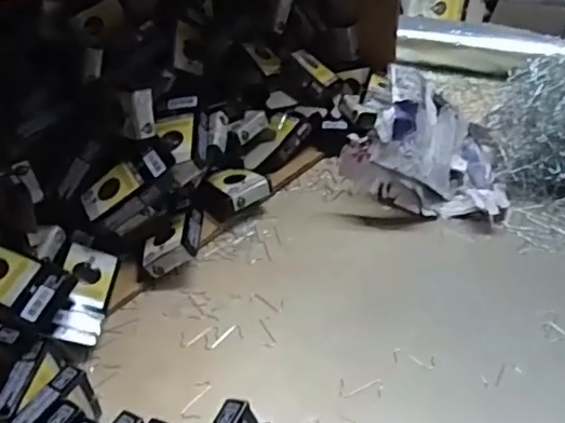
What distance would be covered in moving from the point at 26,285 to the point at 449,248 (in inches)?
15.64

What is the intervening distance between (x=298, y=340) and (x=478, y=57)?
542 millimetres

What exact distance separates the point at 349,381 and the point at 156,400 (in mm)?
159

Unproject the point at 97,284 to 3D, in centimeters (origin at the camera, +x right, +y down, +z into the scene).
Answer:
(-17.2, 6.8, 56.2)

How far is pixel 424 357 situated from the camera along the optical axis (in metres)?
0.498

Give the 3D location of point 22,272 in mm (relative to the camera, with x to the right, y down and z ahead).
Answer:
(-226, 53, 526)

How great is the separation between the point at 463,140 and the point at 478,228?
12.1cm

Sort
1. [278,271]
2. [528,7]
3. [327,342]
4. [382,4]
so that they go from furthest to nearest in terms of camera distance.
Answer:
[528,7] → [382,4] → [278,271] → [327,342]

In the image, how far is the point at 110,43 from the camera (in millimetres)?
690

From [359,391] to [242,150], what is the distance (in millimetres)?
322

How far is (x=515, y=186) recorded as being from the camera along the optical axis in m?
0.654

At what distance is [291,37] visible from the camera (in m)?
0.801

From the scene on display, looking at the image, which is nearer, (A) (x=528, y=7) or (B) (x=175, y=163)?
(B) (x=175, y=163)

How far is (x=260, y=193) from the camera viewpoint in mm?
654

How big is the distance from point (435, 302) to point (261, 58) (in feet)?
1.260

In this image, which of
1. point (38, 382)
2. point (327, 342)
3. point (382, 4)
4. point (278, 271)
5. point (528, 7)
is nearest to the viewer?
point (38, 382)

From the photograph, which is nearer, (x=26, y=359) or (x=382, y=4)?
(x=26, y=359)

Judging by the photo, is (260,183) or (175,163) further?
(260,183)

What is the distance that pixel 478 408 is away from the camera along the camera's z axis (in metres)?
0.461

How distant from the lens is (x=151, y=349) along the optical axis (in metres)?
0.539

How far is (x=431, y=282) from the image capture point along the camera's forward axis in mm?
569

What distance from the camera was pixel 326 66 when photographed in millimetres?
794

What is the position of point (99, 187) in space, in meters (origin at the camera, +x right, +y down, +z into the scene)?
(-0.179, -0.024, 0.592)
